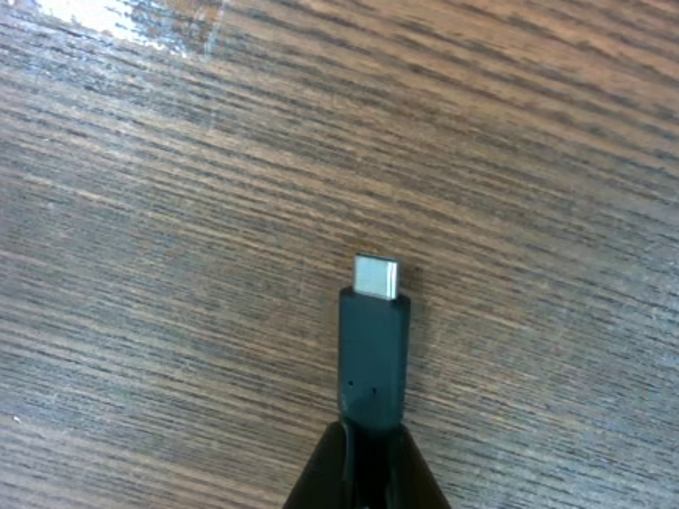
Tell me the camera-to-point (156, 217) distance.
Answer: 0.091 m.
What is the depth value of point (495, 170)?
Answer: 0.085 m.
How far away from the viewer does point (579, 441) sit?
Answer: 0.094 m.
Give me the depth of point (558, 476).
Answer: 0.096 m.
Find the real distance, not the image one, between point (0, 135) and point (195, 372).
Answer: 0.053 m.
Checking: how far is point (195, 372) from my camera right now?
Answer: 0.097 m.
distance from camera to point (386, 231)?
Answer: 0.088 m.
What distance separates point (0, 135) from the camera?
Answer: 0.089 m.
